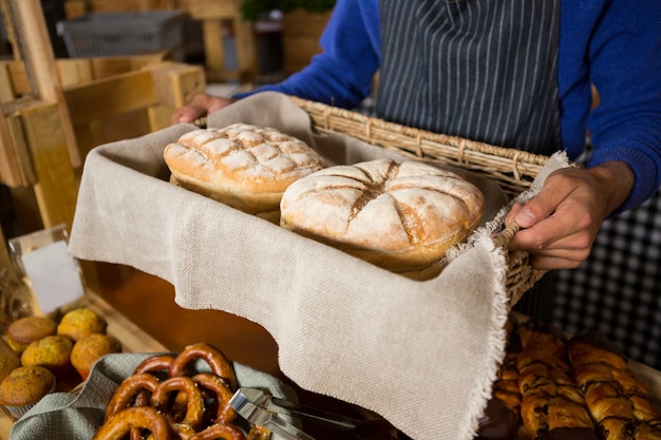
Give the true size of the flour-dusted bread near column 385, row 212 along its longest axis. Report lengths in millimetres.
~209 millimeters.
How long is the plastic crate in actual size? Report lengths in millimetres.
~366 millimeters.
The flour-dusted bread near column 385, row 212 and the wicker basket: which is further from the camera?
The wicker basket.
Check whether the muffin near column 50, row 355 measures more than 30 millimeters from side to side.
Yes.
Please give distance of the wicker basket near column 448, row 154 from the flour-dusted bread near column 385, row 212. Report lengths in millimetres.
~249 millimeters.
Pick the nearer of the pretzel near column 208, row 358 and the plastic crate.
The pretzel.
